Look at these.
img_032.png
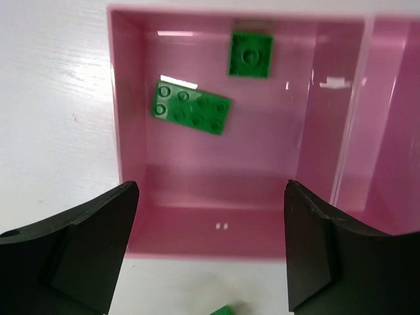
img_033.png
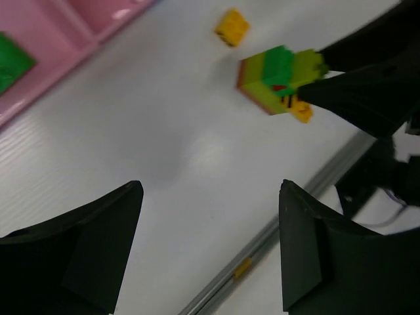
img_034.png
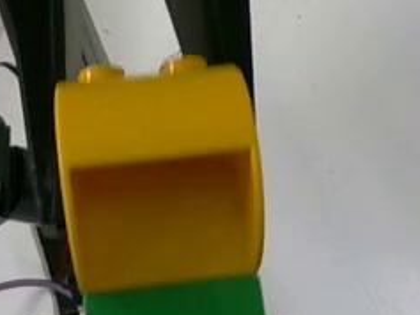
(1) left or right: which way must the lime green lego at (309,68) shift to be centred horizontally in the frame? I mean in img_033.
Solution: left
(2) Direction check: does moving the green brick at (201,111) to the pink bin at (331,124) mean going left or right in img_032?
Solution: right
